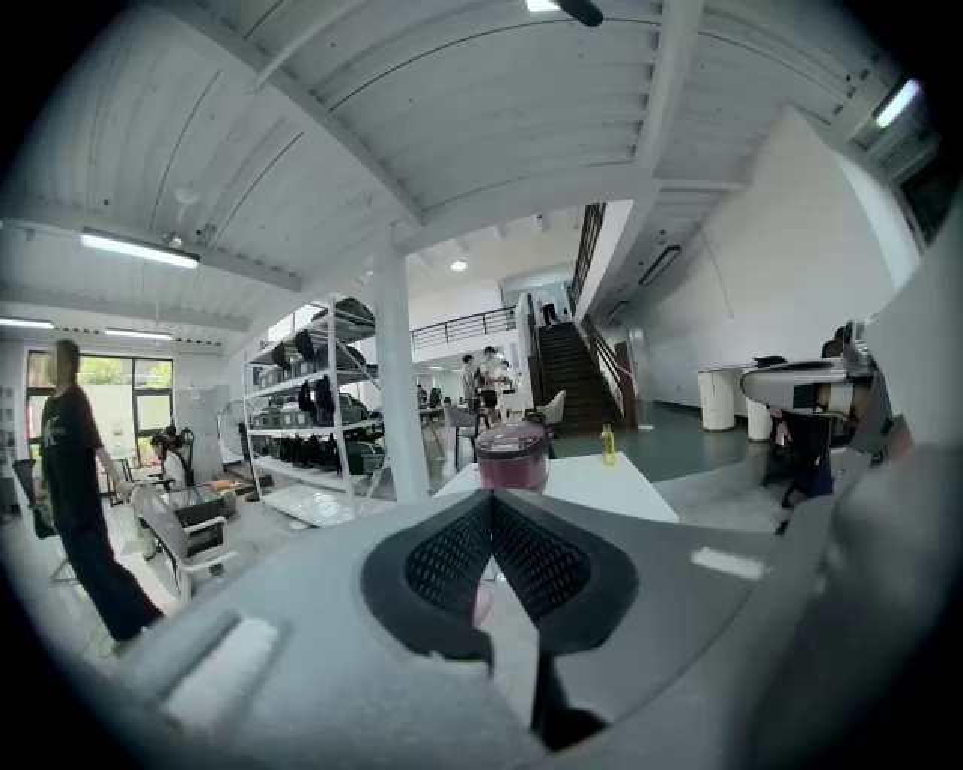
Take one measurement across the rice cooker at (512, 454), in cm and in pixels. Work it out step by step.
Actual span ≈ 23.6 cm
Edge pixels: (477, 453), (548, 456)
Apparent span = √((548 - 477)² + (456 - 453)²) = 71 px
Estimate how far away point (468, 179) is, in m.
1.507
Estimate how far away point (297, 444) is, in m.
1.509
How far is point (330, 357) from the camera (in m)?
1.450
